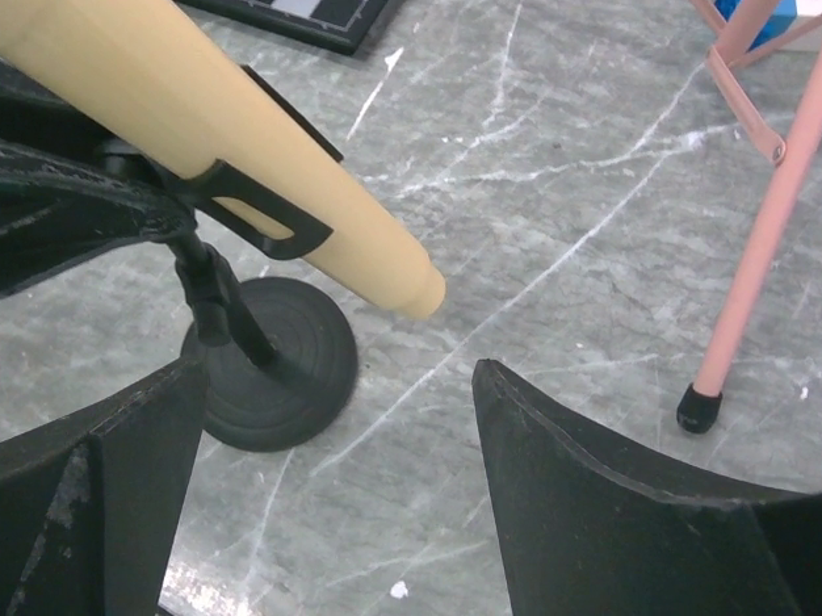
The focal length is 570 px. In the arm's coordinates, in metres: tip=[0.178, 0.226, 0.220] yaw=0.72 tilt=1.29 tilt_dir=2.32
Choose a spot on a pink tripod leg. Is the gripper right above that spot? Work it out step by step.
Pink tripod leg: at (776, 209)
Going straight down, the gripper lands at: (396, 470)
Error right in the picture ≈ 0.192 m
Error up in the picture ≈ 0.104 m
Picture right, in the arm's axes = (cos(yaw), sin(yaw)) = (cos(0.72), sin(0.72)) = (0.752, 0.659)
Picture up, in the arm's axes = (-sin(yaw), cos(yaw)) = (-0.659, 0.752)
Move = error right × picture right + error up × picture up = 0.192 × (0.752, 0.659) + 0.104 × (-0.659, 0.752) = (0.076, 0.205) m
Target = tip + move = (0.178, 0.226) + (0.076, 0.205) = (0.254, 0.431) m
Length of the move = √(0.076² + 0.205²) = 0.219 m
Lined up (within 0.02 m)? 0.219 ≥ 0.02, so no
